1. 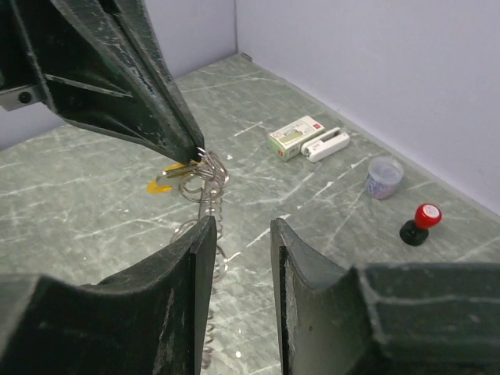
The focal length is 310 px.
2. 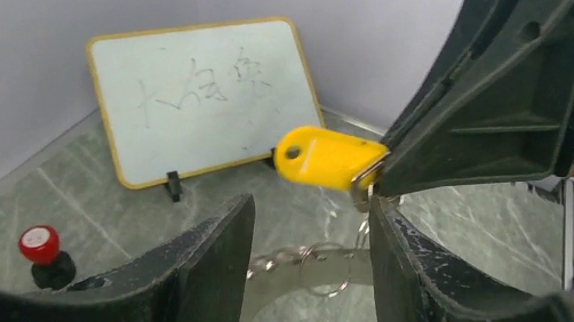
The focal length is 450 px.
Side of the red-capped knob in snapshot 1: right.
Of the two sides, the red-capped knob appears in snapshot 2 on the left.
